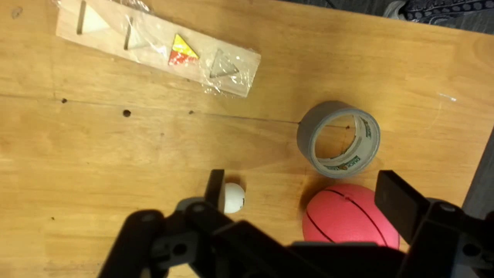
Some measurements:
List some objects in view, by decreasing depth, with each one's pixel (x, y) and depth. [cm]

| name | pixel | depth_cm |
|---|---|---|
| gray duct tape roll | [364, 147] | 37.1 |
| red rubber ball | [345, 212] | 32.7 |
| wooden triangle puzzle board | [113, 27] | 30.4 |

